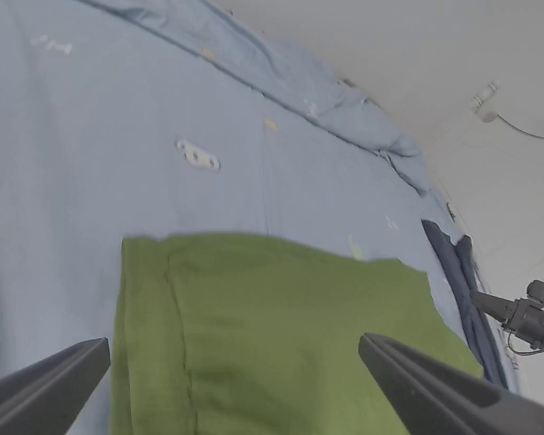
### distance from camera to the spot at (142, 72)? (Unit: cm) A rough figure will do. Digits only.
29

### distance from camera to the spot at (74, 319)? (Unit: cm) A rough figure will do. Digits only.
12

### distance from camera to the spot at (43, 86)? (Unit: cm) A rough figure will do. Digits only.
18

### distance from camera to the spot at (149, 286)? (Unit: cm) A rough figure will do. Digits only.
14

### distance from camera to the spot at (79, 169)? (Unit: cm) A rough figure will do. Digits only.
17

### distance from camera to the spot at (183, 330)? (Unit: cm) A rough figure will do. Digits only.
14

